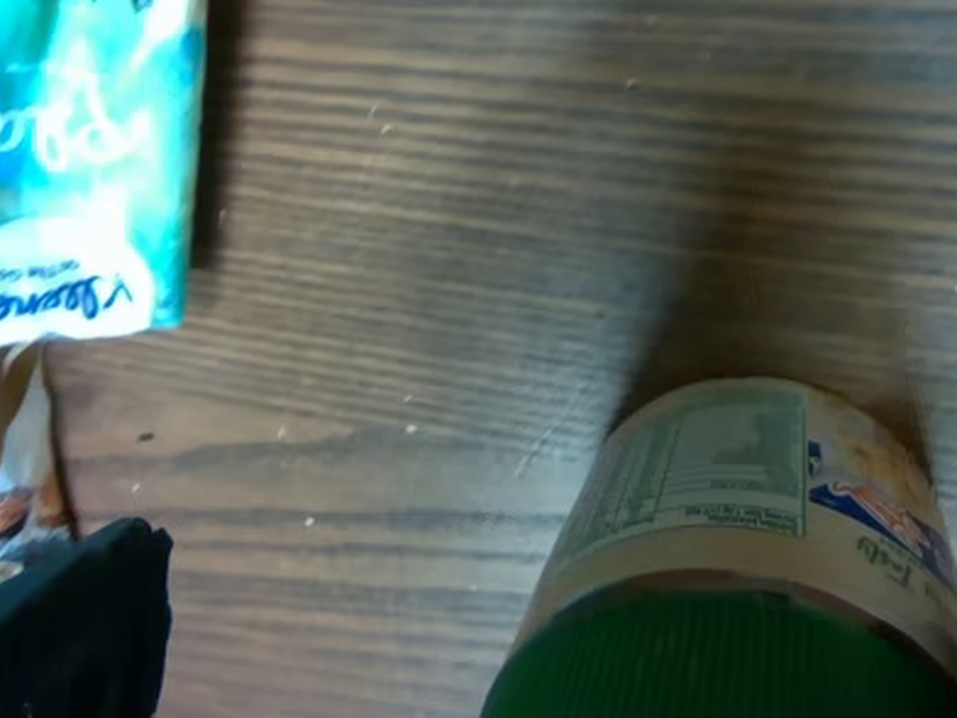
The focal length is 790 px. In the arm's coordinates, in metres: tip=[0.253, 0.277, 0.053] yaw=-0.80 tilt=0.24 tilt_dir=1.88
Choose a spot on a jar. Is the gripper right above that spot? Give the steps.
Jar: pixel (753, 511)
Going straight down, the gripper lands at: (591, 546)
Gap right in the image ~ 0.019 m
Gap up in the image ~ 0.001 m
Image right, in the arm's axes = (cos(yaw), sin(yaw)) = (cos(-0.80), sin(-0.80)) = (0.697, -0.717)
Image up, in the arm's axes = (-sin(yaw), cos(yaw)) = (0.717, 0.697)
Move = gap right * image right + gap up * image up = 0.019 * (0.697, -0.717) + 0.001 * (0.717, 0.697) = (0.014, -0.013) m
Goal = tip + move = (0.253, 0.277) + (0.014, -0.013) = (0.267, 0.264) m
Length of the move = sqrt(0.014**2 + (-0.013)**2) = 0.019 m
Lined up (within 0.02 m)? 0.019 < 0.02, so yes
